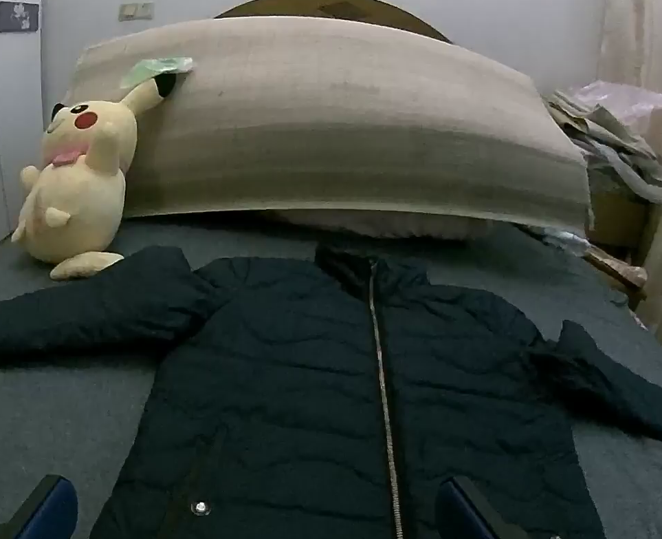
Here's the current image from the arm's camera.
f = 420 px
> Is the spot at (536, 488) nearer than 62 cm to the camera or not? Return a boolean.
True
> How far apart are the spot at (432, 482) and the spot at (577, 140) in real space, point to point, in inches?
68.6 in.
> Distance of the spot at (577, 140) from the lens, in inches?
60.9 in.
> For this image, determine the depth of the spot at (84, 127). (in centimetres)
55.6 cm.
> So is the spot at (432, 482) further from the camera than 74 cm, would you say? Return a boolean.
False
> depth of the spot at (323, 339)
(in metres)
0.485 m.
